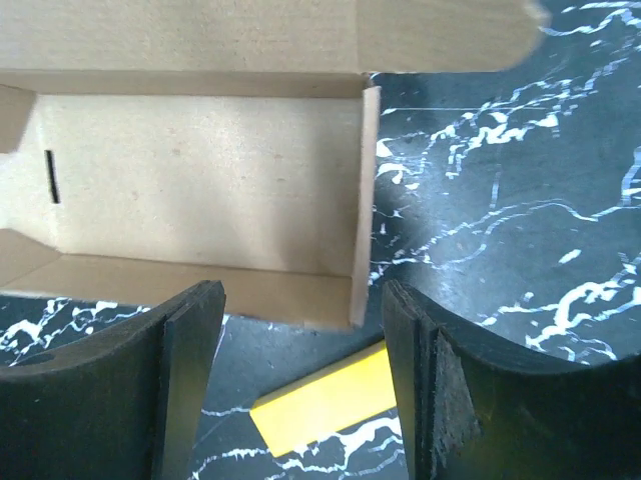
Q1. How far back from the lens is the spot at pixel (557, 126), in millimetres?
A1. About 189 millimetres.

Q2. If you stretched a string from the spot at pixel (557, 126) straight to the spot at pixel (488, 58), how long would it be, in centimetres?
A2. approx 12.3 centimetres

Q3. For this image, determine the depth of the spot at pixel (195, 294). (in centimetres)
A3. Approximately 13.1 centimetres.

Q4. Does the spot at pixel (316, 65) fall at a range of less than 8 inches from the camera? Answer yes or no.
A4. Yes

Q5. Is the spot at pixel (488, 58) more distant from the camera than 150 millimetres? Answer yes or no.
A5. No

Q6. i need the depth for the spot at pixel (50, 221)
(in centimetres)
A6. 22.4 centimetres.

